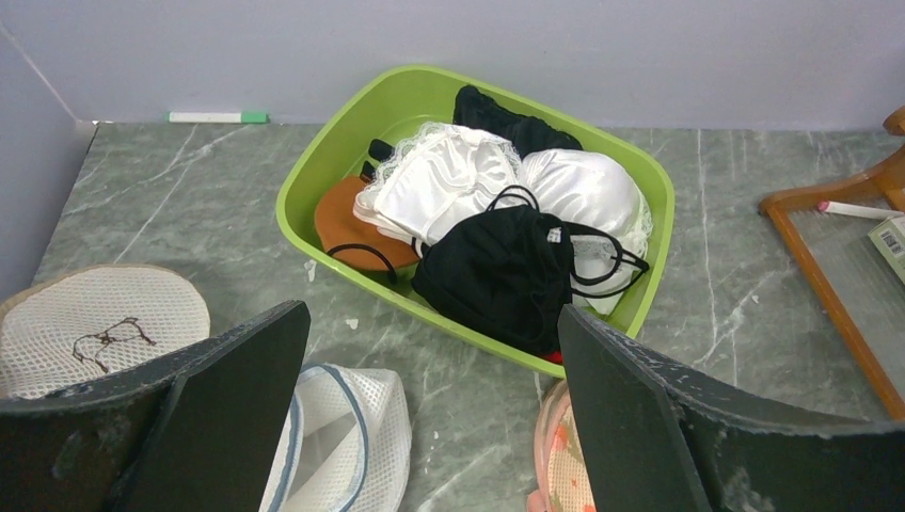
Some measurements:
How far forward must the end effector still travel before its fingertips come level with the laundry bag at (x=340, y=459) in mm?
Something like 22 millimetres.
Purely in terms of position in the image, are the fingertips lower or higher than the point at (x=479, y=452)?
In the image, the fingertips appear higher than the point at (x=479, y=452).
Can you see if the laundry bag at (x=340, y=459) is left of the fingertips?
yes
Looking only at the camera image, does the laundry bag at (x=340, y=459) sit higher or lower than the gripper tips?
The laundry bag at (x=340, y=459) is lower in the camera image.
